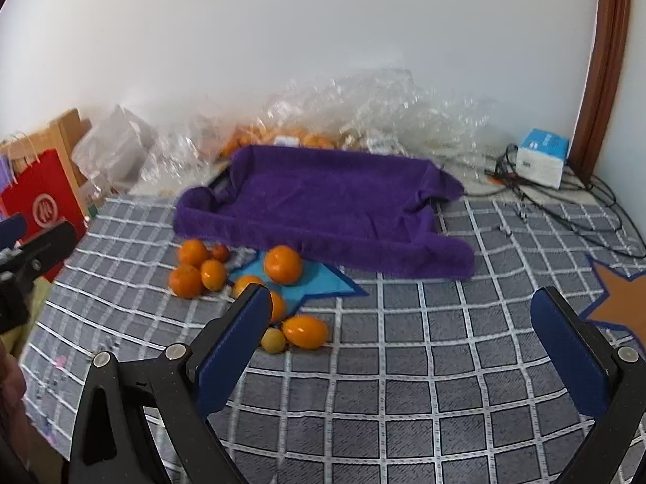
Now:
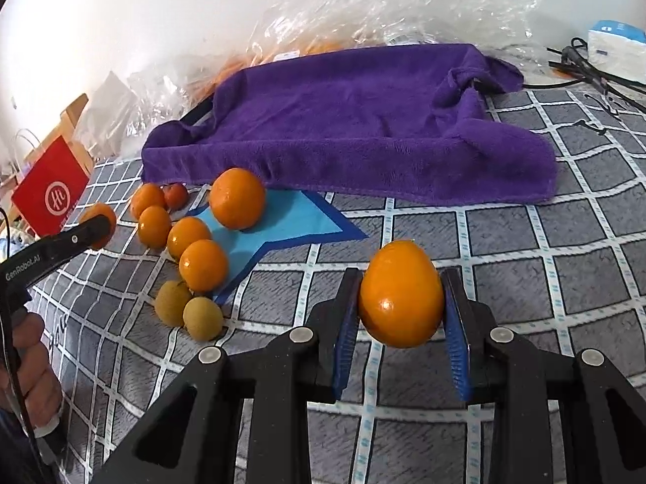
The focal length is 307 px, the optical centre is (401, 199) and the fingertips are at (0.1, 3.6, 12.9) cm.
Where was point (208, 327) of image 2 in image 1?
[281, 344]
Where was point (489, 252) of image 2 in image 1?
[435, 305]
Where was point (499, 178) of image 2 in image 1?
[442, 265]
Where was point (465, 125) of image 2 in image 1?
[425, 237]
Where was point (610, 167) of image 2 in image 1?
[508, 259]
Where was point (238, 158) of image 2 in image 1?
[279, 236]
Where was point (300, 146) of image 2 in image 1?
[326, 238]
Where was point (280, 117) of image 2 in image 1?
[292, 200]
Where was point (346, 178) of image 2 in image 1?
[354, 259]
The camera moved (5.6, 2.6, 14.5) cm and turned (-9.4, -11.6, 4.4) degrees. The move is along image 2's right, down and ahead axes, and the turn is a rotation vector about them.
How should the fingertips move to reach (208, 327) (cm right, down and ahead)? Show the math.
Same point in image 1: (281, 344)
Lens distortion: too large to triangulate
Depth by eye ≈ 12.8 cm
Right of the camera ≈ -10.2 cm
Down from the camera ≈ 6.7 cm
Offset = (right, down, depth) − fingertips = (-10.2, 6.7, 12.8) − (0.1, 3.6, 12.9) = (-10.3, 3.1, -0.1) cm
If I closed now, would that point be between the fingertips? no
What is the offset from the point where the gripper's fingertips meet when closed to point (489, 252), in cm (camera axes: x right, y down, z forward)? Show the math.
Same point in image 1: (435, 305)
Lens distortion: too large to triangulate
Depth by eye ≈ 15.4 cm
Right of the camera ≈ 4.6 cm
Down from the camera ≈ 2.7 cm
Offset = (right, down, depth) − fingertips = (4.6, 2.7, 15.4) − (0.1, 3.6, 12.9) = (4.5, -0.9, 2.5) cm
If I closed now, would that point be between the fingertips? no
